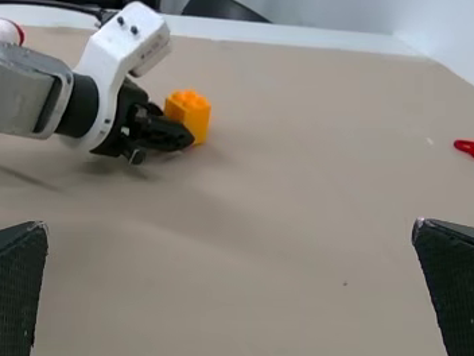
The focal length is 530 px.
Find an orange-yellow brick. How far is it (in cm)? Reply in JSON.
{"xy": [189, 108], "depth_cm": 46.6}
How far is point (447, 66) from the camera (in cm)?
78.7
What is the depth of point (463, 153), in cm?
57.9
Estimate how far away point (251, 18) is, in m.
1.087
